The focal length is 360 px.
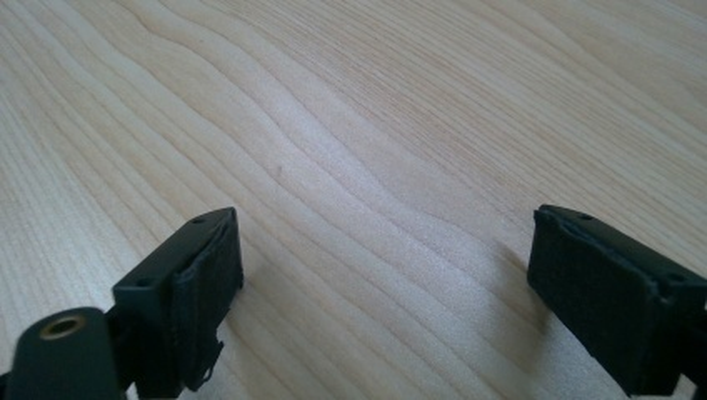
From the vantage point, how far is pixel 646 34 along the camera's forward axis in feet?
0.50

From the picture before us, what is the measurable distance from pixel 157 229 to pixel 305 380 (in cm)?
6.3

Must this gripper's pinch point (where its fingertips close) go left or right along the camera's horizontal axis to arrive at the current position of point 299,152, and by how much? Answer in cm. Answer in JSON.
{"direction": "left", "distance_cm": 2.7}

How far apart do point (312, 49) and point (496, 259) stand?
107 millimetres

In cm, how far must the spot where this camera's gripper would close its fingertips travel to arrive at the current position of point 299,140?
4.1

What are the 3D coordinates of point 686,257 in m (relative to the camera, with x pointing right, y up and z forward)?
(0.098, -0.017, 0.106)

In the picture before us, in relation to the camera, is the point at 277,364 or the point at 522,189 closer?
the point at 277,364

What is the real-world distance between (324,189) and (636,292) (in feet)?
0.27

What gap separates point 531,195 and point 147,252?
0.12 meters

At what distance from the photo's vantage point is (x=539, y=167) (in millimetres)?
121

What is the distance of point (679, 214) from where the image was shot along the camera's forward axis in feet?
0.37

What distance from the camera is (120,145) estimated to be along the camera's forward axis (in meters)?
0.12

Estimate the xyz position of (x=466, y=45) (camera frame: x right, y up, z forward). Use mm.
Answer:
(47, 63, 149)

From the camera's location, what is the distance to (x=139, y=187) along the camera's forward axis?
11.7 cm

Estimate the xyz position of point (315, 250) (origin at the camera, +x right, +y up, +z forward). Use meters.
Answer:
(-0.011, -0.015, 0.107)

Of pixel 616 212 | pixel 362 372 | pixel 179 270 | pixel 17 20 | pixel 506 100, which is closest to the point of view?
pixel 179 270

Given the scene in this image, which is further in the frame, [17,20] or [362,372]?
[17,20]

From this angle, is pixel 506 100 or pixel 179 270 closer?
pixel 179 270

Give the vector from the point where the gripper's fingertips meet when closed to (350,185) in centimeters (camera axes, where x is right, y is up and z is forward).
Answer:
(-0.9, 1.1, 0.5)

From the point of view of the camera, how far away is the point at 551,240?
8.1 cm

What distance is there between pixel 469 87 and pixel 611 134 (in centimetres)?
5.2

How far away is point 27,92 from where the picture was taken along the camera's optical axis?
0.446 ft

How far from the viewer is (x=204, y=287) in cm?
6.6

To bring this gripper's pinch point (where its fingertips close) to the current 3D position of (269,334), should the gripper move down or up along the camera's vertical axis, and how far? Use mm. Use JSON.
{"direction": "down", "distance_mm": 29}

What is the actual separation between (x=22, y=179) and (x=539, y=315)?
6.49 inches

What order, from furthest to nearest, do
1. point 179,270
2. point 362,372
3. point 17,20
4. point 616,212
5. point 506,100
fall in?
1. point 17,20
2. point 506,100
3. point 616,212
4. point 362,372
5. point 179,270

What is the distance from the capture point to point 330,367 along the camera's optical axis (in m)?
0.09
